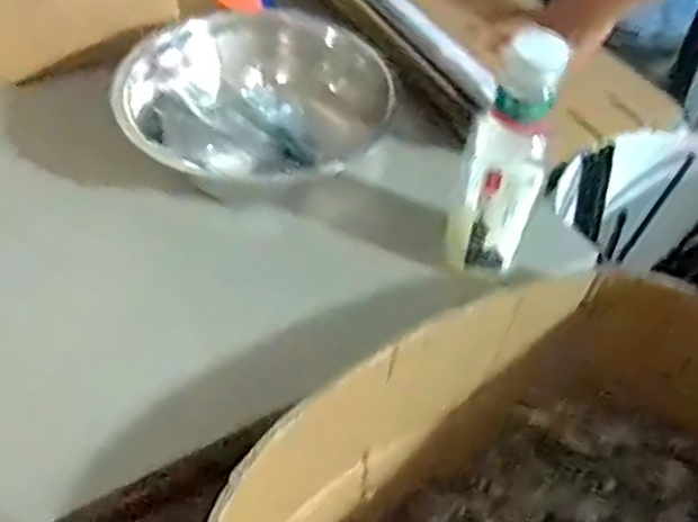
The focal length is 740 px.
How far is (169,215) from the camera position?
0.633 meters

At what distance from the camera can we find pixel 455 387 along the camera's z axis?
64.2cm

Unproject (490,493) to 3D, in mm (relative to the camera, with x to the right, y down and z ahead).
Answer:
(128, 211, 673)

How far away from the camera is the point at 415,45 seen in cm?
90.4

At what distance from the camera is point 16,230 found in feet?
1.860

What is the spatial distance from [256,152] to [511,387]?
0.312 meters

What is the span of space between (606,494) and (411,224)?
11.54 inches

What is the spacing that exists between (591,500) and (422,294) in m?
0.257

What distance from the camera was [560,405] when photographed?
0.662 m

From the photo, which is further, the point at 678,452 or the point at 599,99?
the point at 599,99

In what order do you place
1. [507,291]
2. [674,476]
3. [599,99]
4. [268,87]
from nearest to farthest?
[507,291] < [674,476] < [268,87] < [599,99]

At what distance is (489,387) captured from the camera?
670 millimetres

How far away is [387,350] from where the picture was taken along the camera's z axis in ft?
1.709

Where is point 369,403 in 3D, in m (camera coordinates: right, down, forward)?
(0.016, 0.108, 0.562)

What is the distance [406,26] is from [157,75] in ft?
1.106

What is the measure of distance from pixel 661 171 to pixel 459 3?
374 millimetres

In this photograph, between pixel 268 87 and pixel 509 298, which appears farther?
pixel 268 87

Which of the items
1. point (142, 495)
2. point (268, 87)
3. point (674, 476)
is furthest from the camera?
point (268, 87)

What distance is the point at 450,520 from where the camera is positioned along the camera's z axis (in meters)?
0.664

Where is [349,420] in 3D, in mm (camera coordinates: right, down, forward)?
(0, 120, 558)

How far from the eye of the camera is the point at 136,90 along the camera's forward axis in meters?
0.702

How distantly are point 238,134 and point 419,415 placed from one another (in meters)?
0.299
